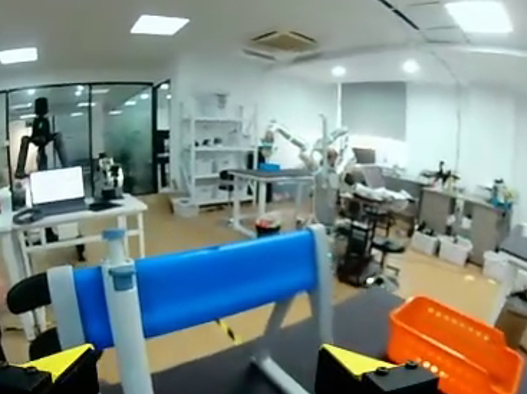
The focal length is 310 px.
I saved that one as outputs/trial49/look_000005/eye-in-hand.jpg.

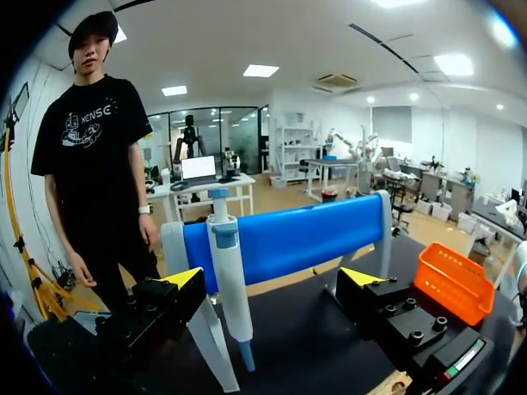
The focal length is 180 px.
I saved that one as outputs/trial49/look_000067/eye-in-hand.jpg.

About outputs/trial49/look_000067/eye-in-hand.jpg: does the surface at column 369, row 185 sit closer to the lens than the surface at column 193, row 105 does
Yes.
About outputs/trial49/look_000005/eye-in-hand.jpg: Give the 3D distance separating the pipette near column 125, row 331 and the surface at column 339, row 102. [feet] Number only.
22.1
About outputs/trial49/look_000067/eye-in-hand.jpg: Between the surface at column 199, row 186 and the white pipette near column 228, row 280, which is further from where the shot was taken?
surface at column 199, row 186
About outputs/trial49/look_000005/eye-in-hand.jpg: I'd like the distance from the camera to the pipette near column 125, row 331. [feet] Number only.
0.6
